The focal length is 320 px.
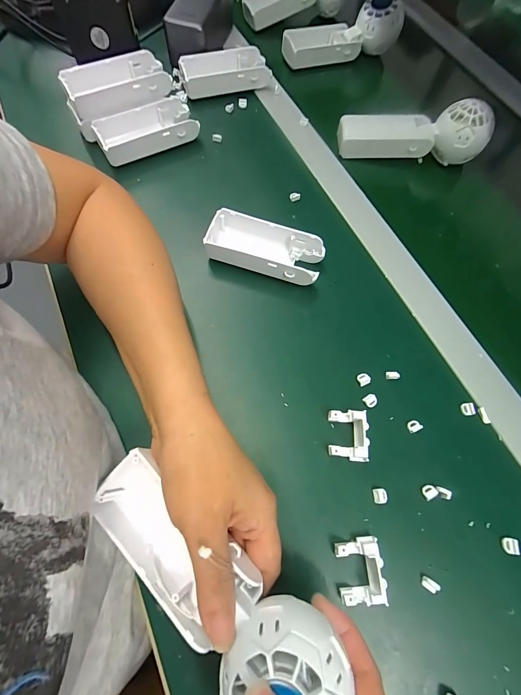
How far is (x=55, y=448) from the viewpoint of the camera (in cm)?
15.0

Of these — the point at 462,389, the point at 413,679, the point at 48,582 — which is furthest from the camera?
the point at 462,389

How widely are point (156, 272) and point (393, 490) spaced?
23.9 cm

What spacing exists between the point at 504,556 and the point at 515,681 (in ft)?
0.226

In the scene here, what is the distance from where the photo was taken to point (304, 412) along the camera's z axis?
264 millimetres

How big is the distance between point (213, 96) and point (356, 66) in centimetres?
25.1

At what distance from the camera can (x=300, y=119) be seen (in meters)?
0.397

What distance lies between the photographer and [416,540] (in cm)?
23.3

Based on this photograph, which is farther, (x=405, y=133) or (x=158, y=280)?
(x=405, y=133)

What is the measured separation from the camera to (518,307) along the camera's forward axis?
547mm

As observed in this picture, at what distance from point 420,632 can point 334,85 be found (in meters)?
0.665

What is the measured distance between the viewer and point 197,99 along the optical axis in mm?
397

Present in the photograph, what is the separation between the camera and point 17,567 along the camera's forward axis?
134mm

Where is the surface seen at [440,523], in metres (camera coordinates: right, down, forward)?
(0.134, 0.131, 0.238)

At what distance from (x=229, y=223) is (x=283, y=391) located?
17.3cm

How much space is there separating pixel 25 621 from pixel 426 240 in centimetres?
60.3

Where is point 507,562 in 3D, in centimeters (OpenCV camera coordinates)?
(17.8, 15.6, 23.0)

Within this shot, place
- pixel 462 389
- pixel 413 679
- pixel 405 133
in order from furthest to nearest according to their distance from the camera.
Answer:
pixel 405 133, pixel 462 389, pixel 413 679

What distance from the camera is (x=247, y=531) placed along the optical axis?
177mm

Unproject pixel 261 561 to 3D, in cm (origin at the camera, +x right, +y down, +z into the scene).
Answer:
(0.1, 12.1, 18.0)

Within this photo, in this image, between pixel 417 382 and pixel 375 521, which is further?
pixel 417 382

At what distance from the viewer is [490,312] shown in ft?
1.871

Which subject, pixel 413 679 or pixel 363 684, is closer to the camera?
pixel 363 684
